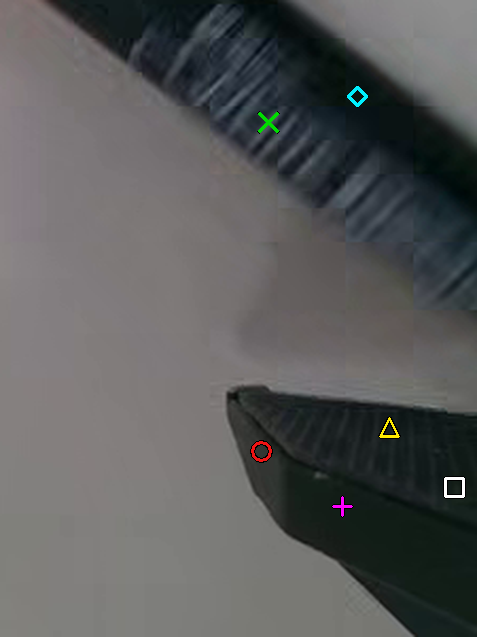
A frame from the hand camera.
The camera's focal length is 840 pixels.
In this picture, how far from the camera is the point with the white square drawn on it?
69 mm
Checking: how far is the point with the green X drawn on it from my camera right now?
96 mm
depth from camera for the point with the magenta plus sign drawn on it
72 mm
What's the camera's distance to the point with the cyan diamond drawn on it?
94 mm
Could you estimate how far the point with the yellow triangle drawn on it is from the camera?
86 mm
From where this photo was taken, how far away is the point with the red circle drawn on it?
84 mm
